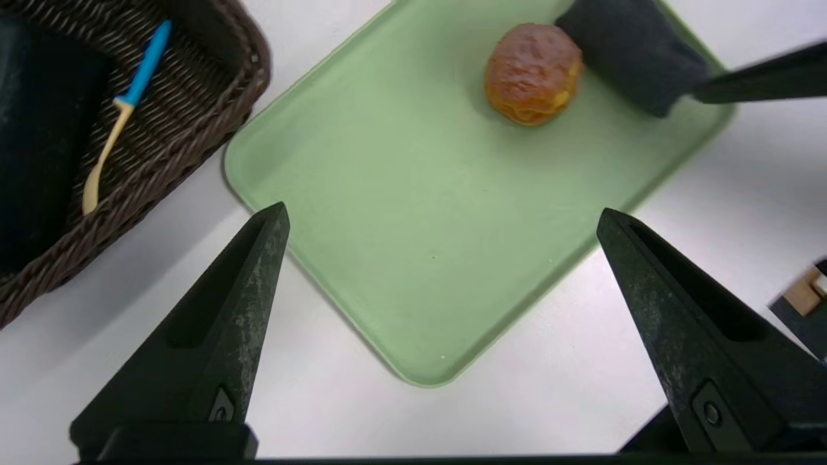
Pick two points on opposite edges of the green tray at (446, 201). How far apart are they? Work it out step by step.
Actual size ~ 27.3 cm
Edge pixels: (365, 27), (581, 258)
Size in pixels = sqrt((581 - 365)**2 + (258 - 27)**2) = 316 px
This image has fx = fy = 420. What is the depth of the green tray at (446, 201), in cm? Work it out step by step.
Distance = focal length * actual size / size in pixels = 420 * 27.3 / 316 = 36.3 cm
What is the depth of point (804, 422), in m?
0.06
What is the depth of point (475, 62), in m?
0.36
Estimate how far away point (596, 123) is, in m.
0.36
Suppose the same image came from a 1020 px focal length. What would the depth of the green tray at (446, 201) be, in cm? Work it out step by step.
Distance = focal length * actual size / size in pixels = 1020 * 27.3 / 316 = 88.1 cm
